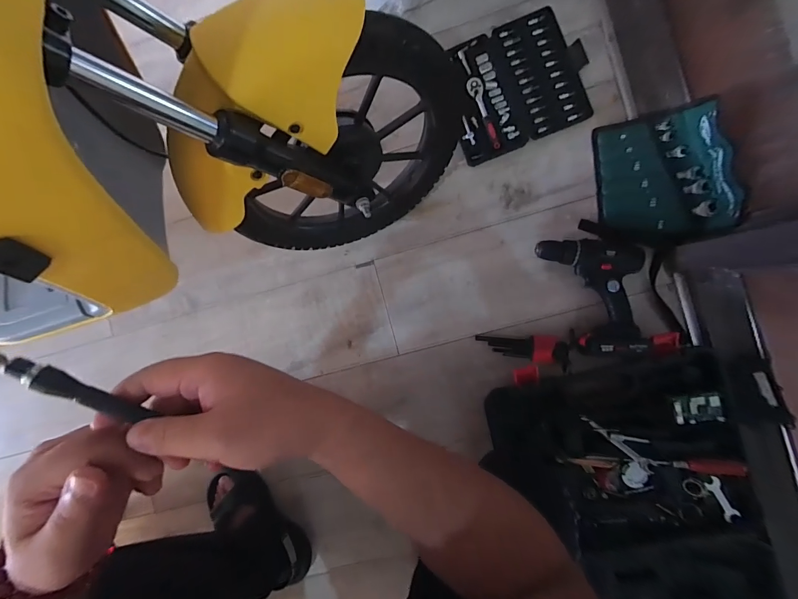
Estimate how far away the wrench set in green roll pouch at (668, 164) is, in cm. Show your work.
Edge pixels: (596, 196), (734, 160)
Actual size parallel to the image plane ~ 24.6 cm
Size in pixels = sqrt((734 - 596)**2 + (196 - 160)**2) = 143 px
Focal length ~ 370 px
Depth = focal length * actual size / size in pixels = 370 * 24.6 / 143 = 63.7 cm
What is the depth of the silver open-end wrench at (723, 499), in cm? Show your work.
Edge pixels: (709, 476), (736, 520)
Actual size parallel to the image plane ~ 9.0 cm
Size in pixels = sqrt((736 - 709)**2 + (520 - 476)**2) = 52 px
Depth = focal length * actual size / size in pixels = 370 * 9.0 / 52 = 64.0 cm
